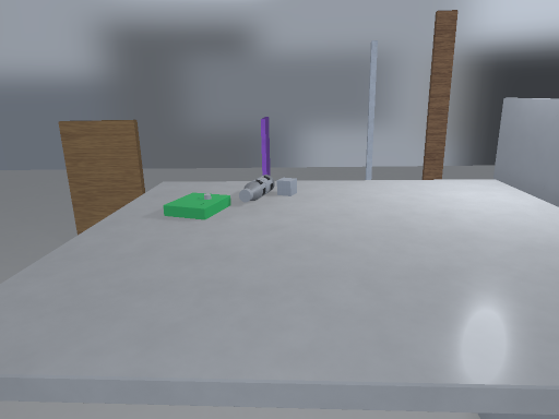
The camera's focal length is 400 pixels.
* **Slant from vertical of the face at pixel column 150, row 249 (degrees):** 90
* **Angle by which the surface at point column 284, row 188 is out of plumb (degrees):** 0
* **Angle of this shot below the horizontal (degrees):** 16
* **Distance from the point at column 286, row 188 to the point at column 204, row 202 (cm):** 22.5
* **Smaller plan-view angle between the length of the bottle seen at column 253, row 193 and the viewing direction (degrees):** 19
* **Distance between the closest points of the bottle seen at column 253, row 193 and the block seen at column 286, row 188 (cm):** 1.6
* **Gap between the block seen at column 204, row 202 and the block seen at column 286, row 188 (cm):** 13.9
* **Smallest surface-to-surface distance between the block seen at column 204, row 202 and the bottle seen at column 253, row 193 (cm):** 1.9
